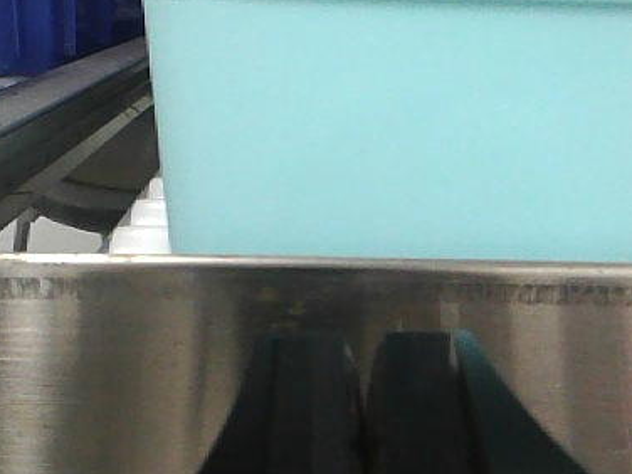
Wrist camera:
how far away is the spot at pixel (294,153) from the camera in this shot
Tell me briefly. Relative to the camera, the spot at pixel (294,153) sits at a depth of 24.8 centimeters.
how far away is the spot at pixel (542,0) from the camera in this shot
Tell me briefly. Relative to the camera, the spot at pixel (542,0) sits at a depth of 23.0 centimeters.
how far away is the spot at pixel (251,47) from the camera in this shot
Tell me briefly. Relative to the camera, the spot at pixel (251,47) sits at a depth of 23.9 centimeters.
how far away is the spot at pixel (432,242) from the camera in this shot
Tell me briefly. Relative to the camera, the spot at pixel (432,242) sits at a depth of 25.6 centimeters.
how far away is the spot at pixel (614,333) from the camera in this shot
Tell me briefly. Relative to the camera, the spot at pixel (614,333) sits at a depth of 23.8 centimeters.
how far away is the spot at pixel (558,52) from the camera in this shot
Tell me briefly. Relative to the camera, the spot at pixel (558,52) sits at a depth of 23.7 centimeters.
